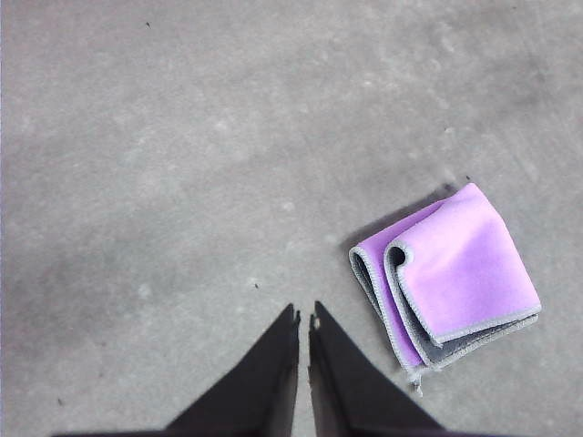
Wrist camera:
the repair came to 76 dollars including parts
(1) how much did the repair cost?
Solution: 76 dollars
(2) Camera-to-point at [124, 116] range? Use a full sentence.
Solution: The range from the camera to the point at [124, 116] is 33.9 centimeters.
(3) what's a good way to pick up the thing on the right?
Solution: pinch several layers together, then lift
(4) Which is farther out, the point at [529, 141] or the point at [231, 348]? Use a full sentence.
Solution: Of the two, the point at [529, 141] and the point at [231, 348], the farther is the point at [529, 141].
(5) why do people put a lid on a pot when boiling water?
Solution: the lid keeps the heat in so the water boils faster.
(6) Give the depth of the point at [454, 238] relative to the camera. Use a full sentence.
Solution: Along the camera's viewing axis, the point at [454, 238] is 35.0 centimeters out.
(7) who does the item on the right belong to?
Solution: can't tell from the photo
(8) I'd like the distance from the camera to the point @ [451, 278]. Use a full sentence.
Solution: Measured from the camera, the point @ [451, 278] is 34.4 centimeters away.
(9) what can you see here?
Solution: a folded purple cloth, dark gripper tips, grey surface
